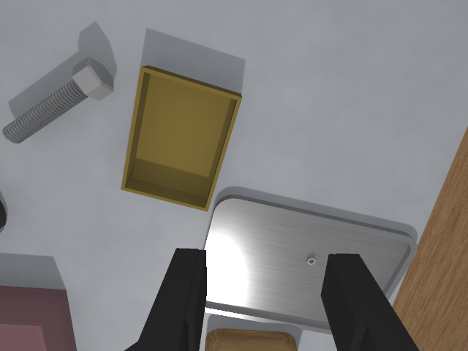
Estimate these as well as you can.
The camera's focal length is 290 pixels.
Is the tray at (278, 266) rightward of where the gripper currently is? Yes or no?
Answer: Yes.
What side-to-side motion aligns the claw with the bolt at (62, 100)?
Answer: 17.7 cm left.
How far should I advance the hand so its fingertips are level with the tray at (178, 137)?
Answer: 21.7 cm.
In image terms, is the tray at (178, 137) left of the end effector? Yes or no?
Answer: Yes.
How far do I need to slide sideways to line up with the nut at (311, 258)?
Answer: 8.0 cm right.
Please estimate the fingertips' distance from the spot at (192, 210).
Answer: 25.3 cm.
